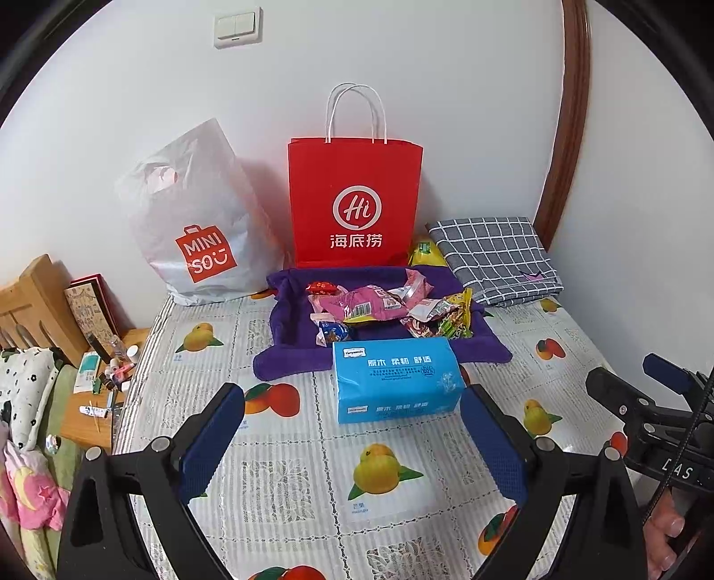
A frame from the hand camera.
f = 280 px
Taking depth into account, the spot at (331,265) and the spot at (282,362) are twenty-three centimetres apart.
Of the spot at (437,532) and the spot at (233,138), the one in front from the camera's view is the spot at (437,532).
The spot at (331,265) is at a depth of fifty-two centimetres.
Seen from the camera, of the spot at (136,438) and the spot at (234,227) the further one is the spot at (234,227).
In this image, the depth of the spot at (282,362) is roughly thirty-five centimetres.
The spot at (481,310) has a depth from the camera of forty-three centimetres.
